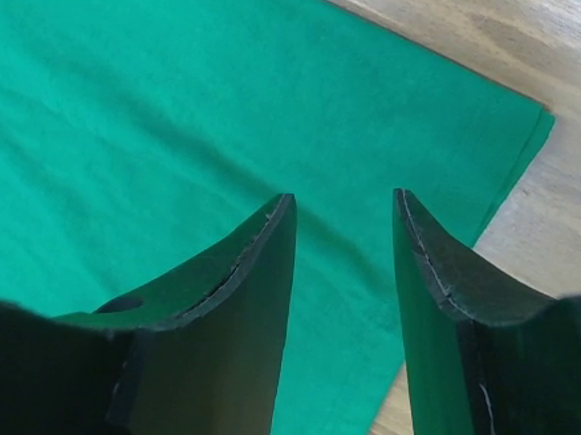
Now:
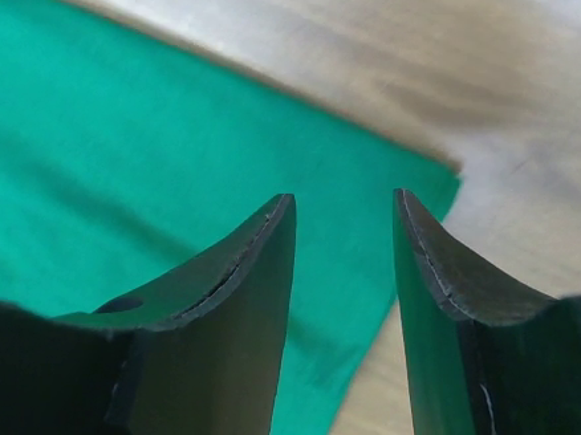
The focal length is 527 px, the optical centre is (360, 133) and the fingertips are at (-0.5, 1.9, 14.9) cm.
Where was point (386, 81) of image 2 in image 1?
[484, 16]
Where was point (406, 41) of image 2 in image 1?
out of view
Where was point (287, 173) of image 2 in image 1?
[376, 107]
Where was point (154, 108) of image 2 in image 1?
[248, 38]
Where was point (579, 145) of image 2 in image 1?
out of view
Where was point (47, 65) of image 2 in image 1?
out of view
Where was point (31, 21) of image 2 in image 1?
out of view
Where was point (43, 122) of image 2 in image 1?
[135, 54]
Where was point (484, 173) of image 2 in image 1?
[576, 112]
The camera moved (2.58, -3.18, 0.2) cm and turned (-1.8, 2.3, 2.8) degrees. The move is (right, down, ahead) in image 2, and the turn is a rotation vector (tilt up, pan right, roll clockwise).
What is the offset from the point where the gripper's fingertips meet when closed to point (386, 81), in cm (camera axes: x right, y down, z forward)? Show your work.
Same point in image 1: (484, 16)
Lens distortion: small
With the camera's turn undone = (484, 16) rotated by (1.8, -2.3, -2.8) degrees = (456, -6)
Parallax in y = -6 - 81 = -87 px
Pixels from centre = -6 - 133 = -139 px
Depth = (focal length * move down - pixels from centre * move ahead) / parallax = (527 * (-3.18) - (-139) * 0.2) / (-87) = (-1675.86 - (-27.8)) / (-87) = -1648.06 / (-87) = 18.9 cm
Right of the camera = (x - centre x) * depth / focal length = (386 - 360) * 18.9 / 527 = 0.9 cm
Down from the camera = (y - centre y) * depth / focal length = (81 - 133) * 18.9 / 527 = -1.9 cm
Offset = (right, down, depth) - fingertips = (0.9, -1.9, 18.9) - (-0.5, 1.9, 14.9) = (1.4, -3.8, 4.0) cm
Between the fingers? no
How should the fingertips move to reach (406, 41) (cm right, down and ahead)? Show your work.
Same point in image 1: out of view, so can't triangulate
Depth ≈ 18.1 cm
Right of the camera = (x - centre x) * depth / focal length = (406 - 360) * 18.1 / 527 = 1.6 cm
Down from the camera = (y - centre y) * depth / focal length = (41 - 133) * 18.1 / 527 = -3.2 cm
Offset = (right, down, depth) - fingertips = (1.6, -3.2, 18.1) - (-0.5, 1.9, 14.9) = (2.1, -5.1, 3.2) cm
Between the fingers? no
